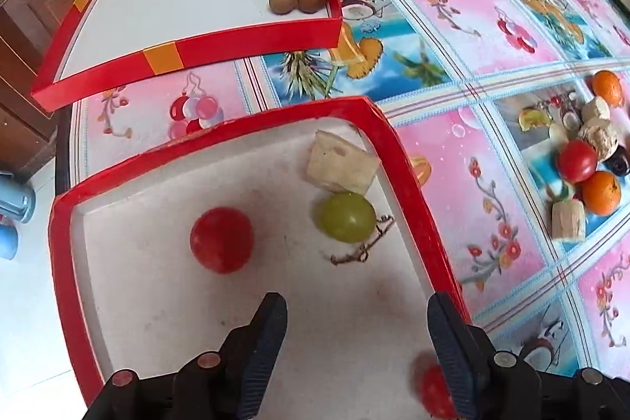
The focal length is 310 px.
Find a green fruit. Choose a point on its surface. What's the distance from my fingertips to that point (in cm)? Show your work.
Where the fingertips would meet: pixel (355, 299), depth ≈ 13.1 cm
Green fruit: pixel (347, 217), depth ≈ 15.2 cm
Forward = object depth - fingertip depth = 15.2 - 13.1 = 2.1 cm
Right of the fingertips ≈ -0.4 cm
Down from the fingertips ≈ -3.5 cm
Straight-line distance = sqrt(forward^2 + right^2 + down^2) = sqrt(2.1^2 + (-0.4)^2 + (-3.5)^2) = 4.1 cm
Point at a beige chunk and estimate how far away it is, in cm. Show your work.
Location: (339, 164)
Edge pixels: (311, 153), (372, 179)
Apparent size = sqrt((372 - 311)^2 + (179 - 153)^2) = 66 px
Actual size ≈ 3.3 cm
Distance = focal length * actual size / apparent size = 310 * 3.3 / 66 = 15.5 cm
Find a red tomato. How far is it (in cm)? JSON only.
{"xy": [576, 162], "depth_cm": 18.4}
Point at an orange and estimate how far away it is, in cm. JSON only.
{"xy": [602, 190], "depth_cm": 17.9}
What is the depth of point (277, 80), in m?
0.196
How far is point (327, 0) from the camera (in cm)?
20.1
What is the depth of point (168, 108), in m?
0.181
